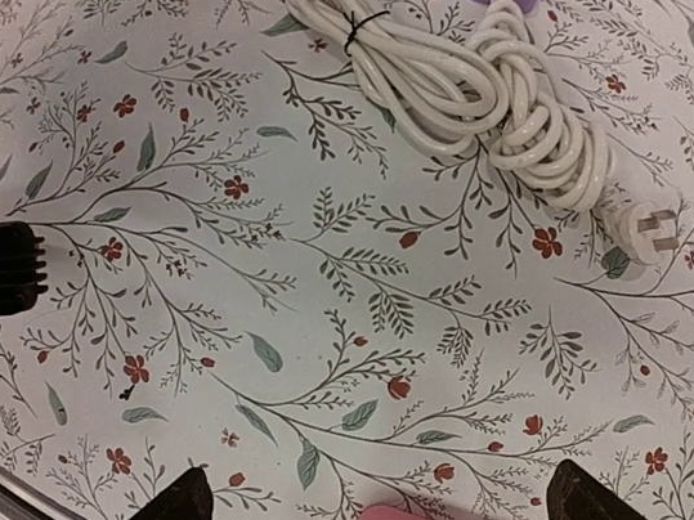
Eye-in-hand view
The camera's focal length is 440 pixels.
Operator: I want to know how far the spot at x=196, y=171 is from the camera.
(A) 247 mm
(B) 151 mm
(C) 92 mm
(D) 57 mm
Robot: (A) 247 mm
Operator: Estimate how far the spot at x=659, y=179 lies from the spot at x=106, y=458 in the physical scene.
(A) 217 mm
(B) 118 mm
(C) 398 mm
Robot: (C) 398 mm
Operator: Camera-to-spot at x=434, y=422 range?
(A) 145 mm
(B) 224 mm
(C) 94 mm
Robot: (B) 224 mm
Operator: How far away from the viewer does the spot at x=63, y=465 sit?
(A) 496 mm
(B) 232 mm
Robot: (B) 232 mm
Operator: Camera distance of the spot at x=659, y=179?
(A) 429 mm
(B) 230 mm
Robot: (B) 230 mm
